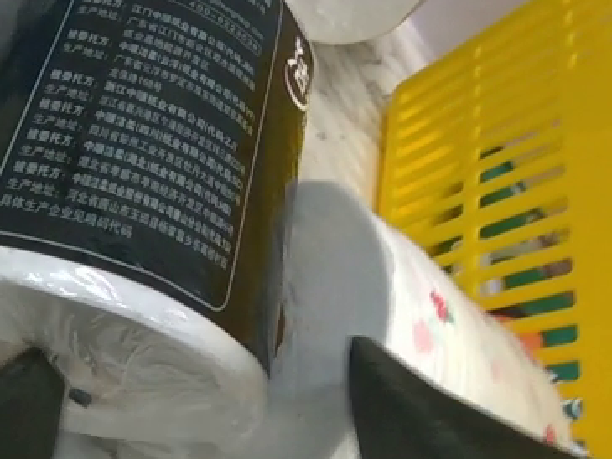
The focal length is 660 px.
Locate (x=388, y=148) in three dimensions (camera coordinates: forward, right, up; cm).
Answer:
(39.9, 4.7, 4.7)

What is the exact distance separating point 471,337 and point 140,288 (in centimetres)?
11.7

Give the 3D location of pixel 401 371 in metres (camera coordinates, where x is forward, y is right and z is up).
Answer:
(0.120, 0.017, -0.026)

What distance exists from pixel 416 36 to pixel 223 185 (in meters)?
0.412

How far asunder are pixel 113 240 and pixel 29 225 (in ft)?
0.046

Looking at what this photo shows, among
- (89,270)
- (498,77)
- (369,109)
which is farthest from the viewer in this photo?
(369,109)

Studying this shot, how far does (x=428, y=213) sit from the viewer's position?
346 mm

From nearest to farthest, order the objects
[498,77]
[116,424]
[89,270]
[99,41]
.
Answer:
[89,270] → [99,41] → [116,424] → [498,77]

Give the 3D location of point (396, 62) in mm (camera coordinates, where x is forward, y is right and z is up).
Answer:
(465, 60, 113)

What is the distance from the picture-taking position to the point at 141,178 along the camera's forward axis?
118 millimetres

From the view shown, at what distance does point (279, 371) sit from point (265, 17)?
89 millimetres

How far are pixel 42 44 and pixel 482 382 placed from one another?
145mm

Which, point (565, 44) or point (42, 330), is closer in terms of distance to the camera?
point (42, 330)

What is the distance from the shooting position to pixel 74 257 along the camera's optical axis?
10.6 centimetres

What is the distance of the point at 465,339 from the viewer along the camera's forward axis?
192mm

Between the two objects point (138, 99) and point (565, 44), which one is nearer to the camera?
point (138, 99)

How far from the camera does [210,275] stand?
0.121 meters

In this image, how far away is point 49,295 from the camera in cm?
10.5

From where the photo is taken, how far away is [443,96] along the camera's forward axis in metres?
0.386

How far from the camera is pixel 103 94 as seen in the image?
122 millimetres

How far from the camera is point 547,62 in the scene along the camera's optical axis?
1.112ft

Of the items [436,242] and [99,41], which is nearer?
[99,41]

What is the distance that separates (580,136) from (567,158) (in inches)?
0.43
